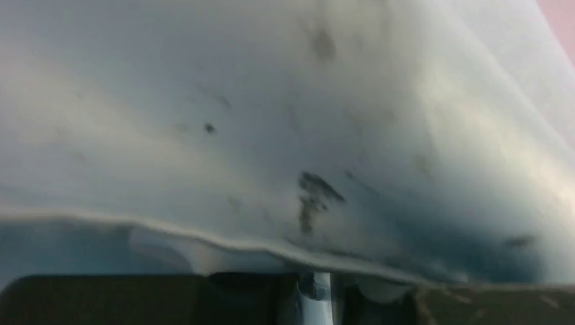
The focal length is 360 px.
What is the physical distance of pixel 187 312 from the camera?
3.2 centimetres

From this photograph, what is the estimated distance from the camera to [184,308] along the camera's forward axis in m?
0.032

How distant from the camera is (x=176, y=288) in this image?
3.4 cm

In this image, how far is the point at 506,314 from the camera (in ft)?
0.097

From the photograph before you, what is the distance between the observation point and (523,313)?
30 mm

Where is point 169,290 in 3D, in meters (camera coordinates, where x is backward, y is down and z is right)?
(-0.034, 0.012, -0.011)

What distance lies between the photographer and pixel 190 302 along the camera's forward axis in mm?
33

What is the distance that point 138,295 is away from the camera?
0.110 ft

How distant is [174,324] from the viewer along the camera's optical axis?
3.1cm

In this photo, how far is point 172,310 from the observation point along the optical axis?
0.032 metres

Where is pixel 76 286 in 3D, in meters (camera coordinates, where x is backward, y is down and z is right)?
(-0.035, 0.012, -0.020)
